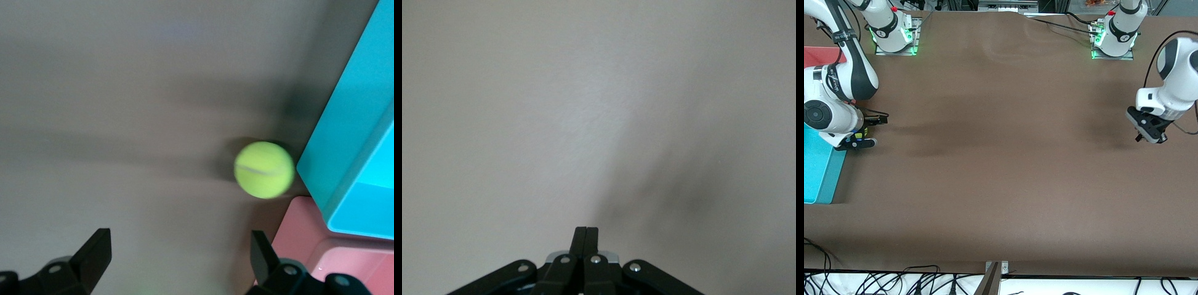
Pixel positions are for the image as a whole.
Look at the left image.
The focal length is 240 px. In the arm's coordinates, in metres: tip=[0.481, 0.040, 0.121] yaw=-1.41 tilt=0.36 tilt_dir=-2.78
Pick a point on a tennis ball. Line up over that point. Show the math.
Tennis ball: pixel (264, 169)
Where the gripper would land: (179, 147)
Error right in the picture ≈ 0.087 m
Error up in the picture ≈ -0.004 m
Picture right, in the arm's axes = (cos(yaw), sin(yaw)) = (cos(-1.41), sin(-1.41)) = (0.160, -0.987)
Picture up, in the arm's axes = (-sin(yaw), cos(yaw)) = (0.987, 0.160)
Move = error right × picture right + error up × picture up = 0.087 × (0.160, -0.987) + (-0.004) × (0.987, 0.160) = (0.010, -0.087) m
New position = tip + move = (0.481, 0.040) + (0.010, -0.087) = (0.491, -0.047) m
Length of the move = √(0.010² + (-0.087)²) = 0.088 m
Lined up already (within 0.02 m)? 0.088 ≥ 0.02, so no
